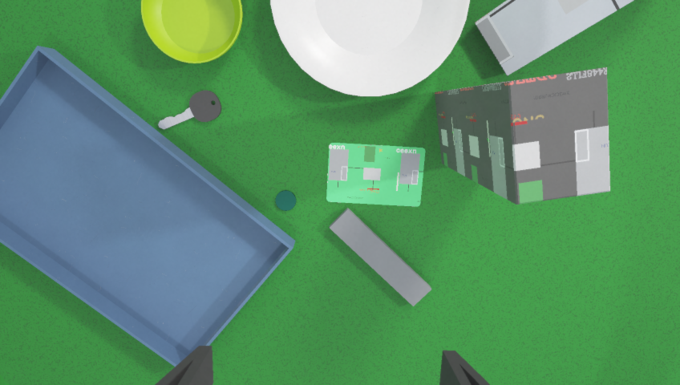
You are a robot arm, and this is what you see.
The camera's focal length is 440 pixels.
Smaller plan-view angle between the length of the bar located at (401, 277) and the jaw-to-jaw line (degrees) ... 43
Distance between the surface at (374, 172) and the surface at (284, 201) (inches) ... 3
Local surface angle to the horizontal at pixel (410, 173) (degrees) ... 0
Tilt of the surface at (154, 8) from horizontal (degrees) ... 53
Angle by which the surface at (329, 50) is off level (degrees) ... 27
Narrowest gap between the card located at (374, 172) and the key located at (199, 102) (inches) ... 4
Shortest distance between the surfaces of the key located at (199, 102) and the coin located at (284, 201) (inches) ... 3
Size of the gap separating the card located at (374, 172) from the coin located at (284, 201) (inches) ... 1
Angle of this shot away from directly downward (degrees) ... 11
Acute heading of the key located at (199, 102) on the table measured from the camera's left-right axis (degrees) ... 22
